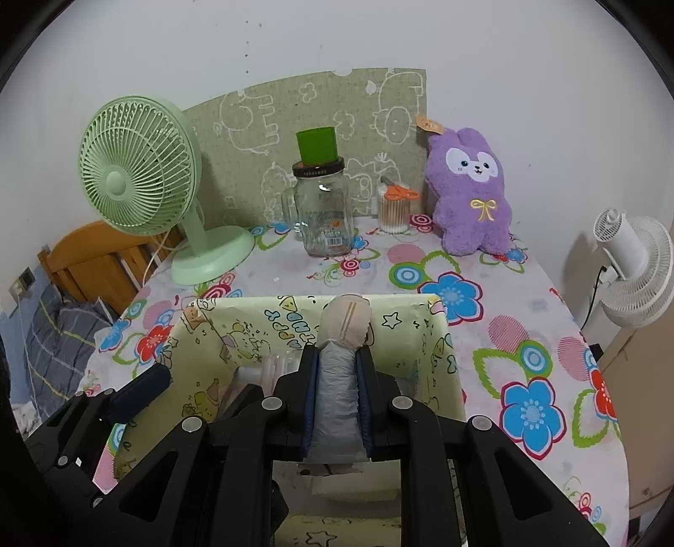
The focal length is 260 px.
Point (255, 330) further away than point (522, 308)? no
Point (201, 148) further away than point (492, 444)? yes
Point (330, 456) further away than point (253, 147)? no
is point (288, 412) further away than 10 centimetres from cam no
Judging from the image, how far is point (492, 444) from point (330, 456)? around 5.6 centimetres
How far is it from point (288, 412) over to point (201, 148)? around 52.2 centimetres
